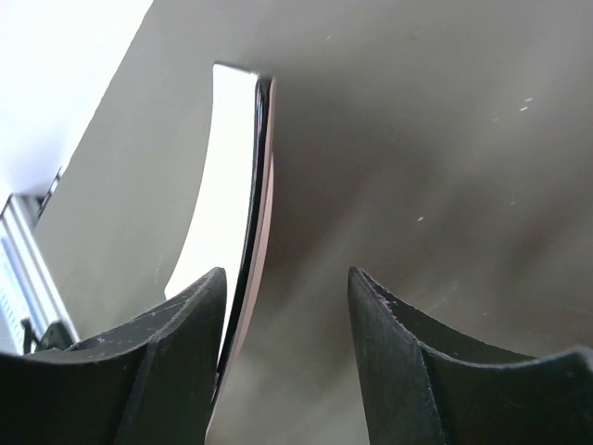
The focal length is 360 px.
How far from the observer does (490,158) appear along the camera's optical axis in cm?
21.0

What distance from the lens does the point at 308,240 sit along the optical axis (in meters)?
0.271

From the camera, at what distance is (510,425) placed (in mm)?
45

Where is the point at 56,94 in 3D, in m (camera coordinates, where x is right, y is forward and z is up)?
(-0.301, 0.450, 0.165)

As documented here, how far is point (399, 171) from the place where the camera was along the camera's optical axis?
237 millimetres

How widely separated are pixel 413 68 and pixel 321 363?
21.2 centimetres

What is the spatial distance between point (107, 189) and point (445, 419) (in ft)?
1.384

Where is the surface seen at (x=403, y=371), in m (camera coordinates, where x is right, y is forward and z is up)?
(0.023, 0.076, -0.031)

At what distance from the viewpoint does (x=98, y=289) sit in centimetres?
40.9

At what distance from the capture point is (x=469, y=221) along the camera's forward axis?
0.215 meters

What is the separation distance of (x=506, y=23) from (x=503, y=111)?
0.166 ft

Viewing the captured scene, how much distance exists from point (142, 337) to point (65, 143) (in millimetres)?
527

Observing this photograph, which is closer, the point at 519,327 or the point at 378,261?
the point at 519,327

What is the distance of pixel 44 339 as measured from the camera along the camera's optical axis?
448mm

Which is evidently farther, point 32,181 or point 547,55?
point 32,181

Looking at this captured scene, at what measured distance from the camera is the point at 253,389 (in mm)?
294

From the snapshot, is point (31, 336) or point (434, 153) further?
point (31, 336)

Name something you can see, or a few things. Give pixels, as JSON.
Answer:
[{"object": "plate", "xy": [227, 177]}]
